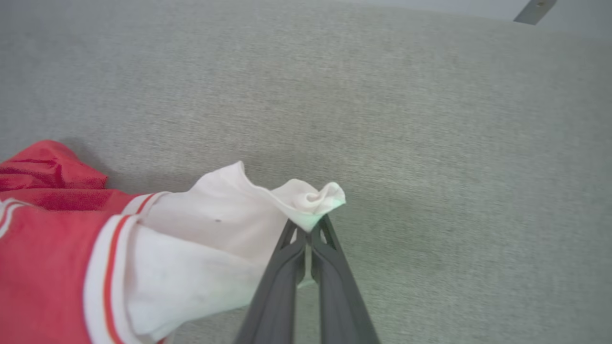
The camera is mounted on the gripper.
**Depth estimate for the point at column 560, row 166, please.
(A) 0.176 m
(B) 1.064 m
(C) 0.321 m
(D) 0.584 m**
(A)

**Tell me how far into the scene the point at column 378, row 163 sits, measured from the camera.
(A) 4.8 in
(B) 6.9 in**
(B)

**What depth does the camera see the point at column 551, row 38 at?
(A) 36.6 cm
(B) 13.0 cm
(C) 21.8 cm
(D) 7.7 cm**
(C)

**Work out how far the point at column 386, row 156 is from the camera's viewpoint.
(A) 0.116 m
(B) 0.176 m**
(B)

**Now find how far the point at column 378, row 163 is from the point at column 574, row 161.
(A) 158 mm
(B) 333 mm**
(A)

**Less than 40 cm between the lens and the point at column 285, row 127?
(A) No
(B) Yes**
(B)

